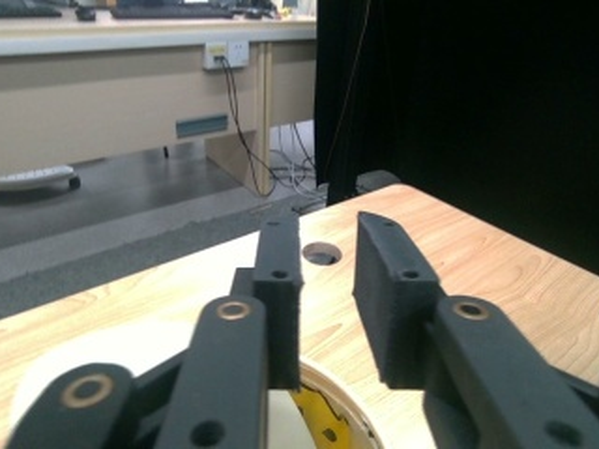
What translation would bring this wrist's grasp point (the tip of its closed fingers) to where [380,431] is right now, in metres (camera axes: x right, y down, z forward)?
(0.027, 0.075, 0.049)

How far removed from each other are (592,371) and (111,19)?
154.5cm

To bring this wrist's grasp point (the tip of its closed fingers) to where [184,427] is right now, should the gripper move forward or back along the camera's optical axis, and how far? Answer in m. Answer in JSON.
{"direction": "back", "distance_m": 0.066}

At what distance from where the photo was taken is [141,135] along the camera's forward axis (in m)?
1.41

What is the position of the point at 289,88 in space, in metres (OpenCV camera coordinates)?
(-0.044, -0.564, 1.689)

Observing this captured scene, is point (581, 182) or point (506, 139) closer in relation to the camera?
point (581, 182)

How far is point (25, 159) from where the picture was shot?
1229 millimetres

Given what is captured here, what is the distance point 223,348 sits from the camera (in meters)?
0.06

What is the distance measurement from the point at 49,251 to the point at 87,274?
0.706ft

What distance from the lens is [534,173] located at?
1.26 meters

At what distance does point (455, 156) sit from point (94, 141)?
125.1 centimetres

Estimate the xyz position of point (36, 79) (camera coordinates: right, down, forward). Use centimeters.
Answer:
(-76.7, -42.3, 114.8)

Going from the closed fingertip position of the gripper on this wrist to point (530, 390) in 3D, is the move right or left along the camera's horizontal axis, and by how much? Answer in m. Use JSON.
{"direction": "right", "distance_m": 0.024}

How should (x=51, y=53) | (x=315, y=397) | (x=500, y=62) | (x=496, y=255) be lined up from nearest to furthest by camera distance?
(x=315, y=397), (x=496, y=255), (x=51, y=53), (x=500, y=62)

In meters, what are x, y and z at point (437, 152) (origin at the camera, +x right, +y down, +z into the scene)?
(0.515, -0.271, 1.543)

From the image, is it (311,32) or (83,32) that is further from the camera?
(311,32)

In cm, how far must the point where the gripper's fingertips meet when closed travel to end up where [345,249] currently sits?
40.6

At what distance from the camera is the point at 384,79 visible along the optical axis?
1535 mm

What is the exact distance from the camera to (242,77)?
1.54 metres

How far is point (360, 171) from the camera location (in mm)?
1737

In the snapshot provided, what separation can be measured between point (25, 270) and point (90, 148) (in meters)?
0.46

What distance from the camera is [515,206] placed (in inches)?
52.86

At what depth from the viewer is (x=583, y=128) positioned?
1114 millimetres

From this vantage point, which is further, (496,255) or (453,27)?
(453,27)

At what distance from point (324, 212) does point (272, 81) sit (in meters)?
1.19

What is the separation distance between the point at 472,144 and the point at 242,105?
0.86m

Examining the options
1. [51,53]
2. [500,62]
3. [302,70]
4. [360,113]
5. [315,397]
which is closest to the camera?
[315,397]
